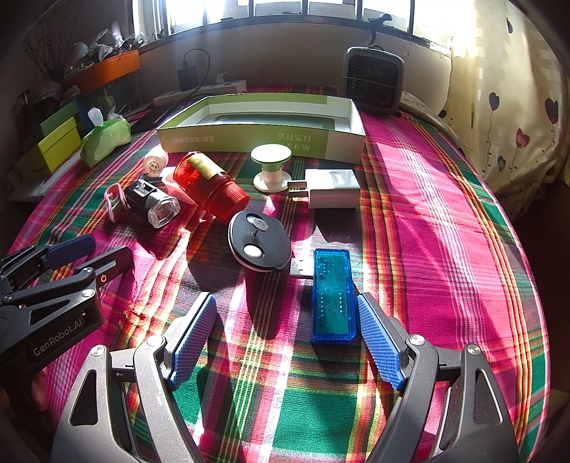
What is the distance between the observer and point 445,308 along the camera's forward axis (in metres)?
0.110

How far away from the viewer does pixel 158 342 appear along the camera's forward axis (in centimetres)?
6.7

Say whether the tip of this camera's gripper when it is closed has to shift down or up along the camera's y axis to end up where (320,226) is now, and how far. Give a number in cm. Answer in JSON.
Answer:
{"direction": "up", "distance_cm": 4.5}

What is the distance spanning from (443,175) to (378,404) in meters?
0.256

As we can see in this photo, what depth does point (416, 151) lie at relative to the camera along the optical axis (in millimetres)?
245

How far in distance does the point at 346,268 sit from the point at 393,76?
37.7cm

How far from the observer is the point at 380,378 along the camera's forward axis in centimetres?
9.0

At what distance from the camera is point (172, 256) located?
14.0cm

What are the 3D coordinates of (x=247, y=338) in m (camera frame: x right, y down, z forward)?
(-0.019, 0.053, 0.107)

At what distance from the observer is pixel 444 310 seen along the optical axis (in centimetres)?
11.0

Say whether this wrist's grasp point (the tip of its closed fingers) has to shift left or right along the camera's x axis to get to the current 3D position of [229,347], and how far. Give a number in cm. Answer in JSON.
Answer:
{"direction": "left", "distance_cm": 2.9}

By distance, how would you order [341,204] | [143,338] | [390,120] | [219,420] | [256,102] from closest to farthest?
[219,420] < [143,338] < [341,204] < [256,102] < [390,120]

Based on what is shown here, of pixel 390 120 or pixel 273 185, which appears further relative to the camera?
pixel 390 120

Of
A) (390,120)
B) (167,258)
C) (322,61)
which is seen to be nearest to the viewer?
(167,258)

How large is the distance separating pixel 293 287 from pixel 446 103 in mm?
602

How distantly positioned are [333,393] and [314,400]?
11 mm

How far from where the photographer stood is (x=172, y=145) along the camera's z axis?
225mm

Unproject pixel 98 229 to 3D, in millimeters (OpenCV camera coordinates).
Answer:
(-181, -9, 158)

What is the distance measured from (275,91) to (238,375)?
1.746 feet

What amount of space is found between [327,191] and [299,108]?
22.2 cm

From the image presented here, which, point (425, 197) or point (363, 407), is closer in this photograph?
point (363, 407)

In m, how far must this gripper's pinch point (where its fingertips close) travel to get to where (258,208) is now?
0.075

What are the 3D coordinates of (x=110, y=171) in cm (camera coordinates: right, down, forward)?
(-24.5, -9.6, 22.9)

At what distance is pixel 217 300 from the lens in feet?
0.395

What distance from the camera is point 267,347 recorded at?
0.341ft

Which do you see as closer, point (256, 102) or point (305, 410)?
point (305, 410)

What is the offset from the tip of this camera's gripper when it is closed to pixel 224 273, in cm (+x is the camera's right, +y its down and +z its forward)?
(-3.8, -1.5, 0.3)
